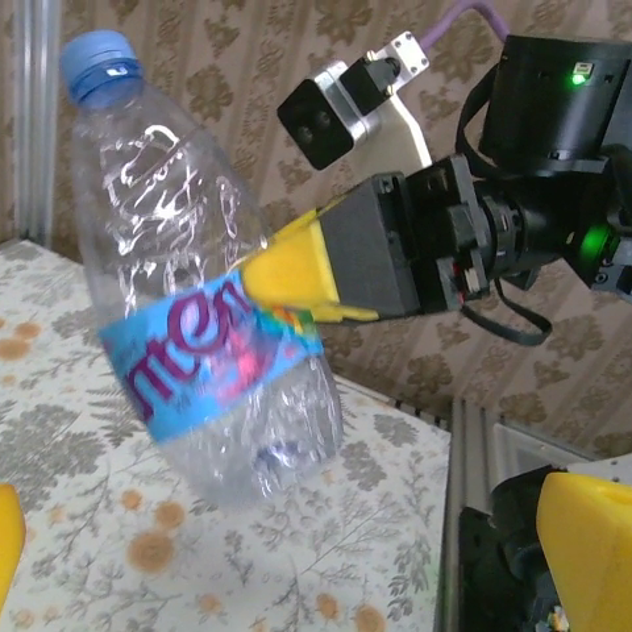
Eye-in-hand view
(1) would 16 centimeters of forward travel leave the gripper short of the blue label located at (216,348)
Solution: nope
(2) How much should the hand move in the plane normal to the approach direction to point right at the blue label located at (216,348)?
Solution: left by 2.1 centimeters / down by 2.1 centimeters
